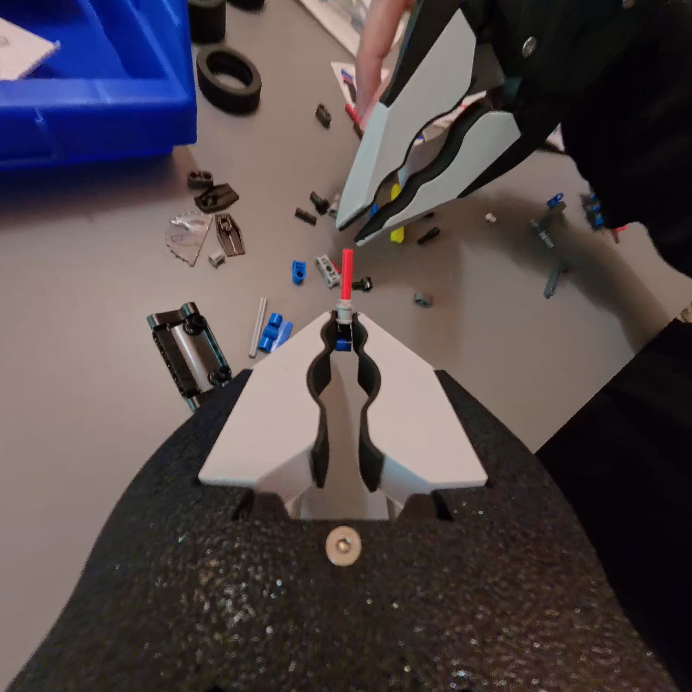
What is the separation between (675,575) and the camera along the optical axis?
0.199m

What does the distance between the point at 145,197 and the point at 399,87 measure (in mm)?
155

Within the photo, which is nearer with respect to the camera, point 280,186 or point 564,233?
point 280,186

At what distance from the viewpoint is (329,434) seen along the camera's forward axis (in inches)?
7.33

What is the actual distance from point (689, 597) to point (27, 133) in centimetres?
44.7

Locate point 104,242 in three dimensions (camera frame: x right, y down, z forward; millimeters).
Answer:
(-134, -58, 162)

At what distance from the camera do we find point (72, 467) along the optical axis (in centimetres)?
13.5

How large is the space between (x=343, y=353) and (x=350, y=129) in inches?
7.98

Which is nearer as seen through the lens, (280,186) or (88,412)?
(88,412)

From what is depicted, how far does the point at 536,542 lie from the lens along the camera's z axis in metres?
0.054

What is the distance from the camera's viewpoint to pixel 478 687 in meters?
0.037

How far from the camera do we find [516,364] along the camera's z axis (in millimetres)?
269

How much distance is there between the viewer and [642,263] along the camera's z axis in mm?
421

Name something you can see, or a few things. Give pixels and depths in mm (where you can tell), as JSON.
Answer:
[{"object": "tyre", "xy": [228, 80], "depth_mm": 218}, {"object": "grey connector", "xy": [344, 310], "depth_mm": 130}, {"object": "black sub-assembly", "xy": [187, 352], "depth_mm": 162}, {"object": "red axle", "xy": [346, 273], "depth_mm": 136}, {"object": "yellow beam", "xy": [396, 234]}]

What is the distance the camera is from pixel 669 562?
20.4 centimetres

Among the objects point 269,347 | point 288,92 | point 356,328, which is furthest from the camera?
point 288,92

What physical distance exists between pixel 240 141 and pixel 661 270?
0.601 metres

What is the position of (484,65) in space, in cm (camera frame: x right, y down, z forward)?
(6.9, -13.9, 14.4)
